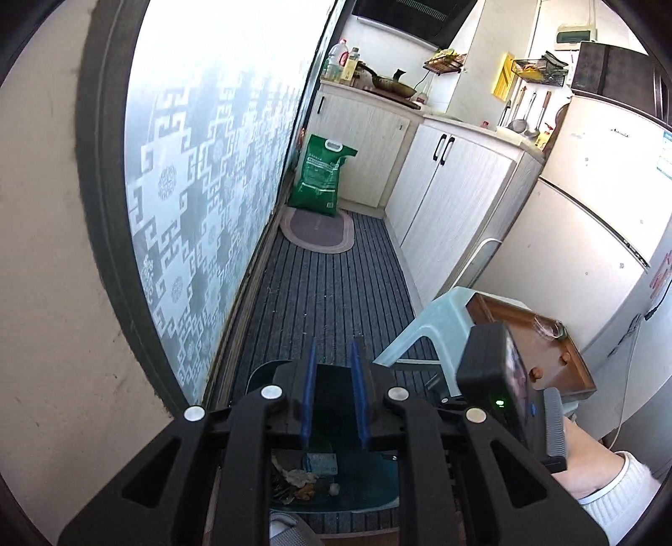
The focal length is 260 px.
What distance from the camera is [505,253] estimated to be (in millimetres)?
615

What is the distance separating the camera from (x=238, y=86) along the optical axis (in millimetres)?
224

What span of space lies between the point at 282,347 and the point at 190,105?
650 millimetres

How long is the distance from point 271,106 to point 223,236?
0.923ft

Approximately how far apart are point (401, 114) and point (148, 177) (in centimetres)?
142.3

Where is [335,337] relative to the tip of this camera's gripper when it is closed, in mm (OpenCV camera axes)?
(8, 151, 659)

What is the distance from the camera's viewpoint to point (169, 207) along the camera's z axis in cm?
17.9

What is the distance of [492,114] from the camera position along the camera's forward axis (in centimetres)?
110.9

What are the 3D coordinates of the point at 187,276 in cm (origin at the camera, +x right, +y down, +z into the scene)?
(-16.6, -0.2, 26.2)

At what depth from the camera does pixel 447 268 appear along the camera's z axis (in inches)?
31.24

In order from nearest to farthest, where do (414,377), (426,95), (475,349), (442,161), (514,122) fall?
(475,349) → (414,377) → (442,161) → (514,122) → (426,95)

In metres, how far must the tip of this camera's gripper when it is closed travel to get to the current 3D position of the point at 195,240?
0.22

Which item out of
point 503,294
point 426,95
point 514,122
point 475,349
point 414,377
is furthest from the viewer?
point 426,95

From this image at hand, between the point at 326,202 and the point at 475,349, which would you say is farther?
the point at 326,202

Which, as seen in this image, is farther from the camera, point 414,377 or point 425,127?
point 425,127

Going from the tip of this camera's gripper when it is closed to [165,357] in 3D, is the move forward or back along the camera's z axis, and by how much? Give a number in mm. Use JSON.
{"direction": "forward", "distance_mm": 79}

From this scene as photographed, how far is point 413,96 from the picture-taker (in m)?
1.43

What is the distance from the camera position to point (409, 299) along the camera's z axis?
3.437ft

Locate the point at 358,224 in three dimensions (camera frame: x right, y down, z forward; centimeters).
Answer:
(14.4, -30.9, 146.2)

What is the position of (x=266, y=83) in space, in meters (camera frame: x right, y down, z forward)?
(-0.109, -0.315, 0.319)

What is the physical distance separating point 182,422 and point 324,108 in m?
1.46

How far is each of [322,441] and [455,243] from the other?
698 mm

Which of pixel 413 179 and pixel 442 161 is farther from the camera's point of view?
pixel 413 179

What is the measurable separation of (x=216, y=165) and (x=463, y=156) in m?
0.85

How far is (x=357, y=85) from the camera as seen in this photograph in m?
1.21

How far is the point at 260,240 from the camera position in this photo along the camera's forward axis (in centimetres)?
83.8

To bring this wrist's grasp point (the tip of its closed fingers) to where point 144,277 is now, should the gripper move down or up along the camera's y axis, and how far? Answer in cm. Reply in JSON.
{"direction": "up", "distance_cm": 3.5}
